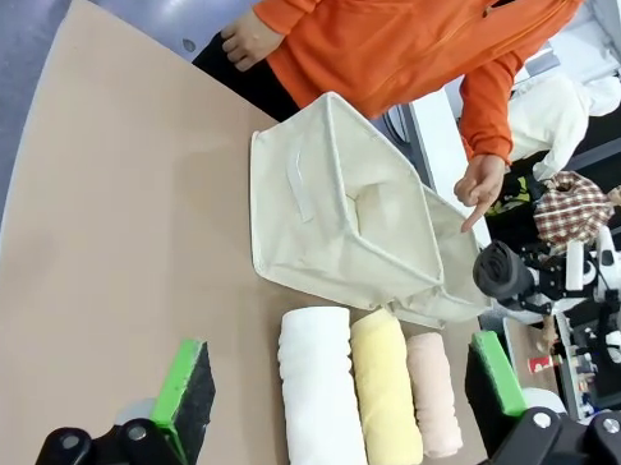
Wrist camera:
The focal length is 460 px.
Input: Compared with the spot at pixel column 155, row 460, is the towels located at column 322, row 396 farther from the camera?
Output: Yes.
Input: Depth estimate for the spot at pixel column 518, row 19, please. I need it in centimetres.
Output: 65.9 centimetres.
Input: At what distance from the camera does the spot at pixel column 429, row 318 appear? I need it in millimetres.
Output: 878 millimetres.
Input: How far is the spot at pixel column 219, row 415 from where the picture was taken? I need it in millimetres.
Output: 431 millimetres.
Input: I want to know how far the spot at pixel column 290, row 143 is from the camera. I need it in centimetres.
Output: 58.5 centimetres.
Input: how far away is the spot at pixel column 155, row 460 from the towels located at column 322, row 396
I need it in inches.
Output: 16.2 inches.
